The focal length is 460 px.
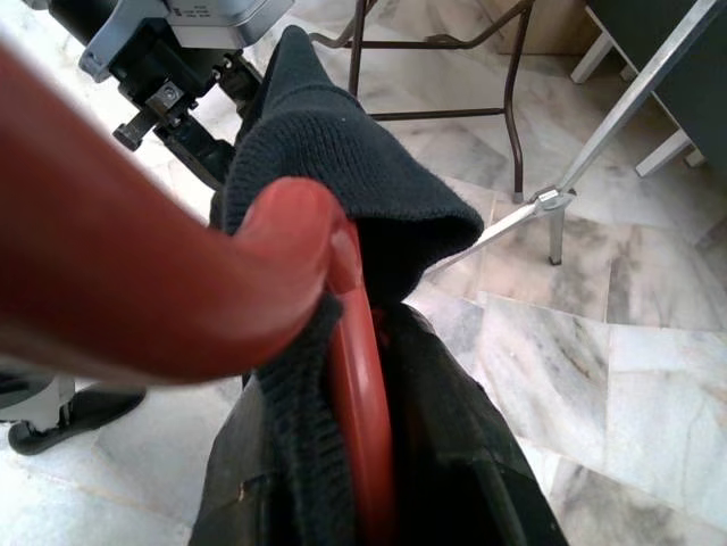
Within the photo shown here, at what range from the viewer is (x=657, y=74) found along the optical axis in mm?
623

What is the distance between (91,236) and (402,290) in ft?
0.22

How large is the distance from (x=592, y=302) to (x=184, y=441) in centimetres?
96.2

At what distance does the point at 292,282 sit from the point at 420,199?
0.093 ft

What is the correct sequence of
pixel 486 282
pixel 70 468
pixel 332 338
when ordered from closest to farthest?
pixel 332 338
pixel 70 468
pixel 486 282

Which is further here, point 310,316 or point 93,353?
point 310,316

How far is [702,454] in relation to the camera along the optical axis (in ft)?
3.27

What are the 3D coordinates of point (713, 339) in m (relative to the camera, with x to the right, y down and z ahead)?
(0.897, 0.188, 1.160)

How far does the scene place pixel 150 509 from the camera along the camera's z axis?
0.72 metres

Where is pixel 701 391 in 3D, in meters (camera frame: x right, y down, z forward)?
(0.801, 0.298, 1.073)

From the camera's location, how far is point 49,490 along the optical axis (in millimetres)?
700

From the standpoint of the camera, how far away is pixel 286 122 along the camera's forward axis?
0.258ft

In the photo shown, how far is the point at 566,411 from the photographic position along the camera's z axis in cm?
97.0

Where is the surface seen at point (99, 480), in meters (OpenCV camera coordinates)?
(-0.416, 0.340, 0.720)

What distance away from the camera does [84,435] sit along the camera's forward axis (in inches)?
29.30

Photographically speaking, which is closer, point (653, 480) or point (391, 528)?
point (391, 528)

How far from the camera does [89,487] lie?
71.2cm

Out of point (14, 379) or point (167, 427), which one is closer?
point (14, 379)

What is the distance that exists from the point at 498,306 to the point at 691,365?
1.678 ft

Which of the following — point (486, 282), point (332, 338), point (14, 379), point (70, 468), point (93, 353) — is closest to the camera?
point (93, 353)

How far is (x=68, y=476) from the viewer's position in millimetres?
713

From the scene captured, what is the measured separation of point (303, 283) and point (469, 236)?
0.126ft

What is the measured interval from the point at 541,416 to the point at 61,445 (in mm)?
885
